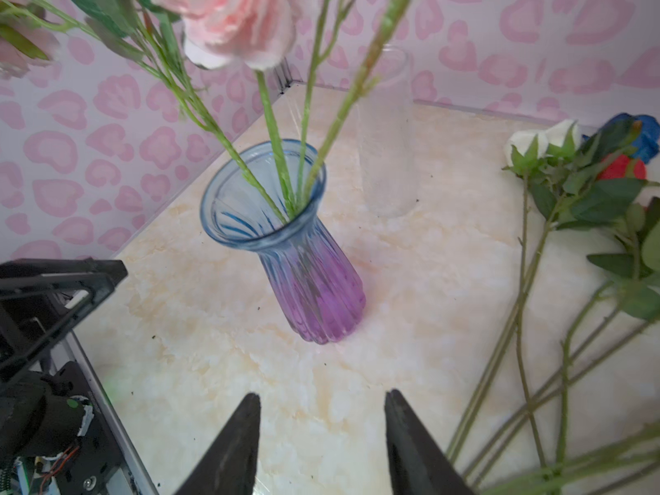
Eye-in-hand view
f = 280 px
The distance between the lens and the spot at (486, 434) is 27 cm.
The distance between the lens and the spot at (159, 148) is 62 cm.
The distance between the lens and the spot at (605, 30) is 38 cm.
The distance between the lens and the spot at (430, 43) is 51 cm.
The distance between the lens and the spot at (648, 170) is 38 cm.
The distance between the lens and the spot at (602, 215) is 34 cm.
